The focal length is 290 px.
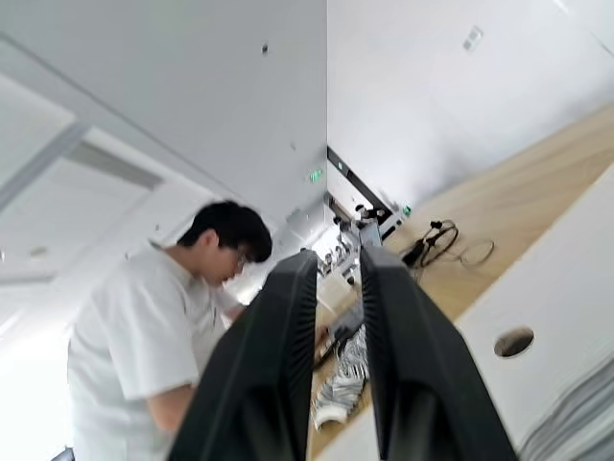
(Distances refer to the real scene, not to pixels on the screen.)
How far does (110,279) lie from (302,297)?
0.83 m

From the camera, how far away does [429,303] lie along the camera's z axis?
6.6 centimetres

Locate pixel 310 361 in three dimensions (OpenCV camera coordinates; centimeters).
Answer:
(-0.2, 3.1, 7.7)

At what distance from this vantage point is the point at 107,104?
1302 millimetres

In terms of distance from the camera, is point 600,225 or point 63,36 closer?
point 600,225

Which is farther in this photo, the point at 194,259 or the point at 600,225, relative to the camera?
the point at 194,259

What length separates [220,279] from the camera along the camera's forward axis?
89.5 cm

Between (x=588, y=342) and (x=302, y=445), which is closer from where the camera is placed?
(x=302, y=445)

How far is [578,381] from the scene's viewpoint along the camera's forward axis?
0.24 metres

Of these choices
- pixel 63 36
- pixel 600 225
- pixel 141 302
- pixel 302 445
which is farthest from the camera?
pixel 63 36

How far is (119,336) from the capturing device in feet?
2.14

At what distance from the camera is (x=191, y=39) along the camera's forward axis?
130.6 cm

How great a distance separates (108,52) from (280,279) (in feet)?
5.08

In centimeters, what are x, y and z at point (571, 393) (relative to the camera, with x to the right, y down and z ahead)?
(20.8, 12.2, 23.7)

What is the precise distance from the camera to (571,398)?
233 millimetres

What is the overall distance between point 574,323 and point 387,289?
0.34m

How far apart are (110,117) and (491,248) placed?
1648mm

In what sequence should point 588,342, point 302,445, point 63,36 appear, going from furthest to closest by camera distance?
point 63,36 > point 588,342 > point 302,445

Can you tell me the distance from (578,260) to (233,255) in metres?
0.79

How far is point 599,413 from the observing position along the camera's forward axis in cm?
20.7

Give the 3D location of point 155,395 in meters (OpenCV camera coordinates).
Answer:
(-0.344, 0.316, 0.613)

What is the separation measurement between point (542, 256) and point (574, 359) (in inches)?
8.02

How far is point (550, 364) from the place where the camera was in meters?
0.28
